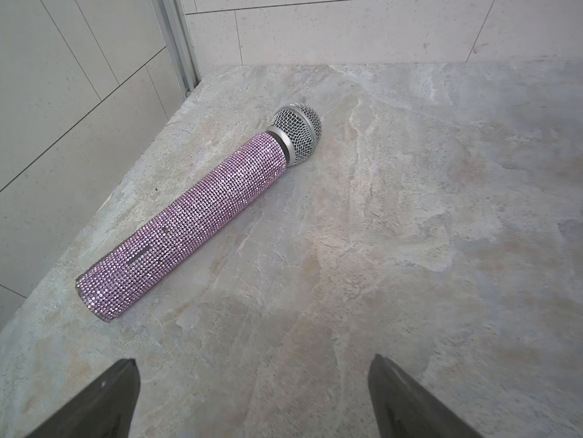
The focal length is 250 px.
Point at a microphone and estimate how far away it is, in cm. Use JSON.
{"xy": [127, 272], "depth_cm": 17.0}
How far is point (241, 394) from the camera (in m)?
0.146
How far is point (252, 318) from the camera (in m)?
0.171
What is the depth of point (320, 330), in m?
0.160
